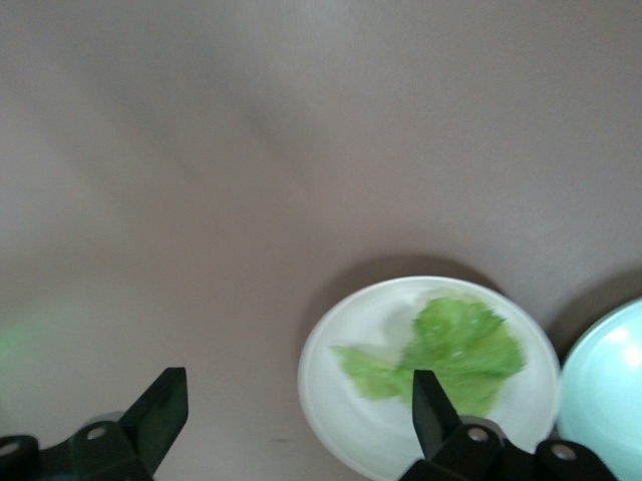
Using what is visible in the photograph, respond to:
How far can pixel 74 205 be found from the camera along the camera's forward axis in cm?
39.2

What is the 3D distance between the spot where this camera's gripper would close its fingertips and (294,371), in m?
0.247

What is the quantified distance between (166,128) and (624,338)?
437 millimetres

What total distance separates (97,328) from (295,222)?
26.3cm

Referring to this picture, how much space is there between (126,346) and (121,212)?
152mm

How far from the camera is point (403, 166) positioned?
0.327m

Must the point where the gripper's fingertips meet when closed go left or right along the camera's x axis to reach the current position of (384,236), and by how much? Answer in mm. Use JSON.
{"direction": "right", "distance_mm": 64}

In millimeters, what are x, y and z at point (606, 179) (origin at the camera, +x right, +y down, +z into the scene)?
(222, -51, 303)

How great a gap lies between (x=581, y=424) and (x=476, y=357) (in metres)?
0.112

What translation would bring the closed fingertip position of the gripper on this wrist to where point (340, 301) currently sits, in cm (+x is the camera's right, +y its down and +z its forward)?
(2.6, -0.9, 20.6)

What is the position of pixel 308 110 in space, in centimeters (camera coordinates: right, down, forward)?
(-1.3, -11.3, 32.8)

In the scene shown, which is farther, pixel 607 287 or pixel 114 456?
pixel 607 287

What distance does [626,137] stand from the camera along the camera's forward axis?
0.962ft

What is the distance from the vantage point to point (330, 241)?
356 millimetres

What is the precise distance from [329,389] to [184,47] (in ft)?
1.113

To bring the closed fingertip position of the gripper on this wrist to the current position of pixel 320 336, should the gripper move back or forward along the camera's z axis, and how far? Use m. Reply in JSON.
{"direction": "forward", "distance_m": 0.189}

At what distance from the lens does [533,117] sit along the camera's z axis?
0.985 feet

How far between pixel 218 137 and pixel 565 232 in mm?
308

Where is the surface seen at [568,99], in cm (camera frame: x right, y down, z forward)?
(18.6, -11.0, 29.3)

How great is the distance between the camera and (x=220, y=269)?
383 millimetres

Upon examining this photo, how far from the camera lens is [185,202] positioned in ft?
1.215

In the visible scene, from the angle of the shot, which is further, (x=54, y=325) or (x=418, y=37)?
(x=54, y=325)

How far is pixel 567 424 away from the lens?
345 millimetres

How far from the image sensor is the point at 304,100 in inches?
12.82

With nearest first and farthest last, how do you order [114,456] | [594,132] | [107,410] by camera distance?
[114,456], [594,132], [107,410]

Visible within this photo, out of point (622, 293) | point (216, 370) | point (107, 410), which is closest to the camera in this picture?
point (622, 293)

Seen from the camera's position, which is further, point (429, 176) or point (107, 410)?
point (107, 410)
